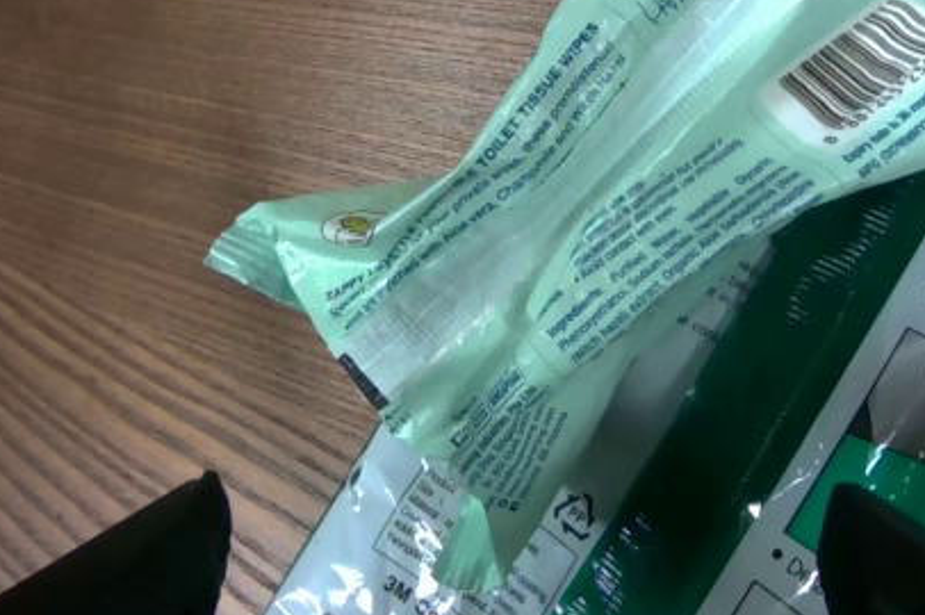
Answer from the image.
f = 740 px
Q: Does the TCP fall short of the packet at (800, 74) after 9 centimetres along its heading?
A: Nope
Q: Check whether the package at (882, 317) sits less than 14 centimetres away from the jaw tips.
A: Yep
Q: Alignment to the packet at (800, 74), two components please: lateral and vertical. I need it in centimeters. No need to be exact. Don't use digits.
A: Four centimetres right, then five centimetres up
